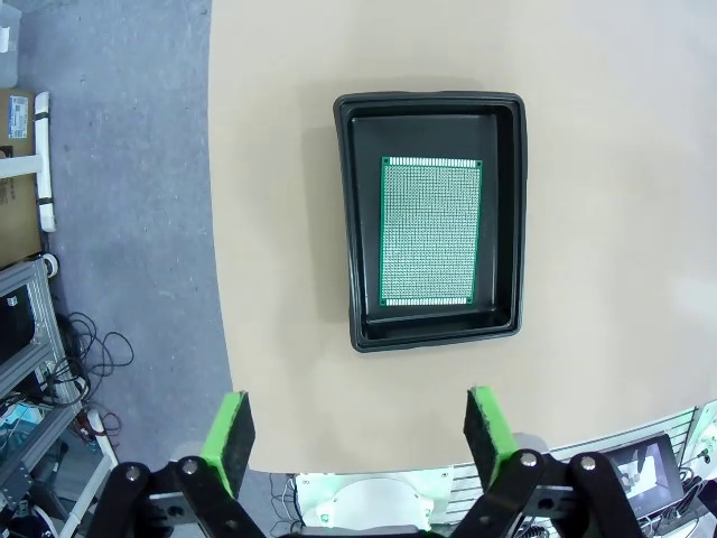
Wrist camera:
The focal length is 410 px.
- Depth to point (163, 369), please. [centimetres] Tell me briefly.
- 129.8 cm or so.
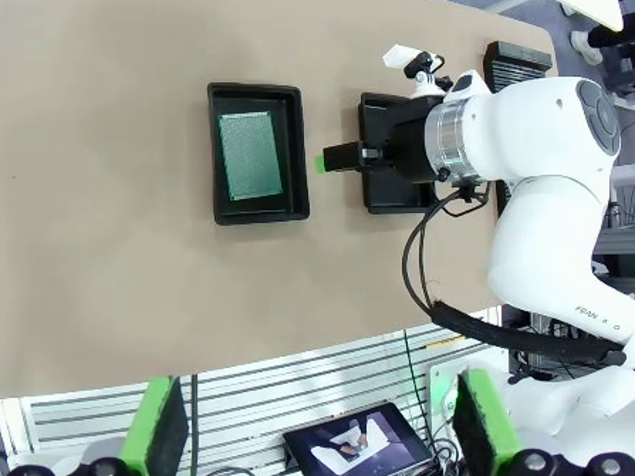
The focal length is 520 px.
- Depth to point (510, 107), please. [centimetres] Tell me briefly.
- 42.2 cm or so.
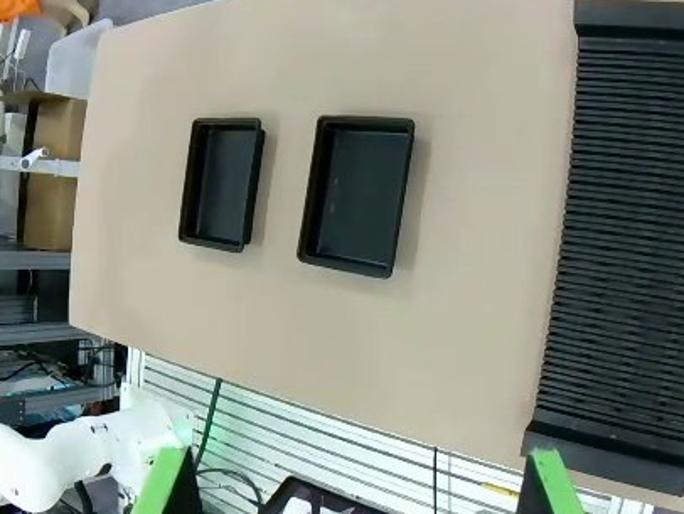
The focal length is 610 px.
- Depth to point (39, 378), please. [centimetres] Tell me briefly.
- 224.7 cm or so.
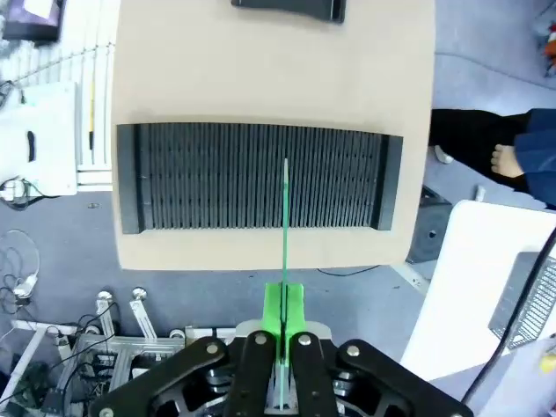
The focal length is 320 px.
- Depth to point (389, 49), please. [centimetres] Tell me briefly.
- 51.8 cm or so.
